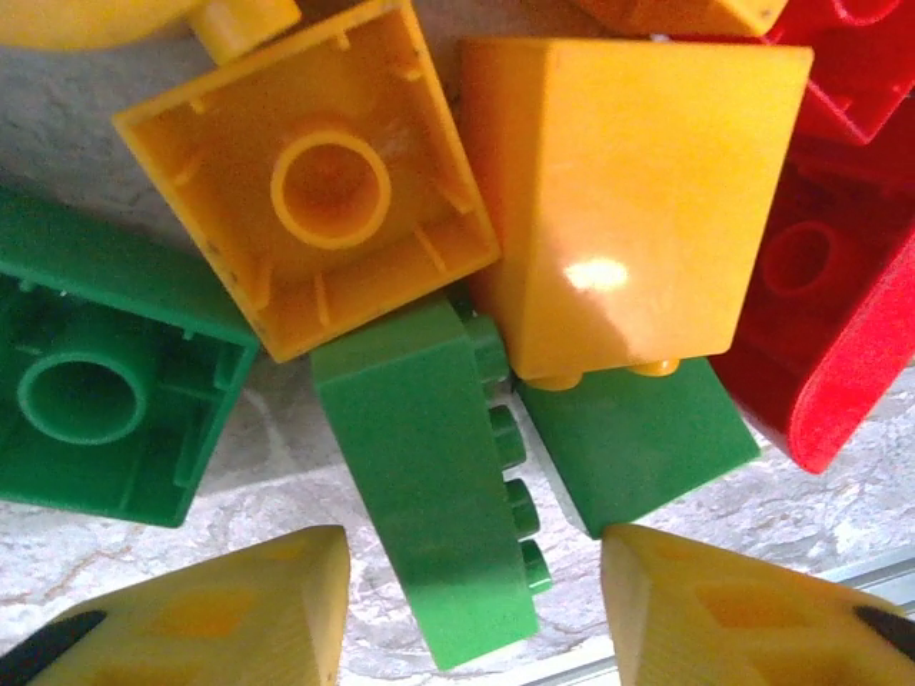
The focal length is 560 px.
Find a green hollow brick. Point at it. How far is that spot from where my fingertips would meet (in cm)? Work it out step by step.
Where the fingertips would meet: at (472, 554), depth ≈ 9.3 cm
Green hollow brick: at (129, 350), depth ≈ 6.8 cm
Forward = object depth - fingertip depth = 6.8 - 9.3 = -2.5 cm
Right of the fingertips ≈ -4.2 cm
Down from the fingertips ≈ -3.4 cm
Total distance = √(forward² + right² + down²) = √((-2.5)² + (-4.2)² + (-3.4)²) = 6.0 cm
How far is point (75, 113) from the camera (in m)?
0.071
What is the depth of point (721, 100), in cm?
6.0
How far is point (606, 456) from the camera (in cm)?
9.3
